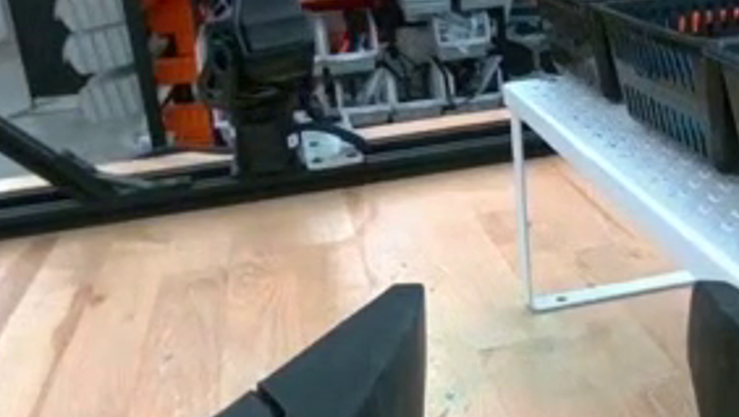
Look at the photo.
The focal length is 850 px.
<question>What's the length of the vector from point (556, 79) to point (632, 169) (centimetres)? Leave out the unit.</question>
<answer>16</answer>
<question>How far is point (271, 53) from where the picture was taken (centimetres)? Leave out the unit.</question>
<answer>70</answer>
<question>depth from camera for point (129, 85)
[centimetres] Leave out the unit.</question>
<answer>292</answer>
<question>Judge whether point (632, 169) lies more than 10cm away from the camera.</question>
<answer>Yes</answer>
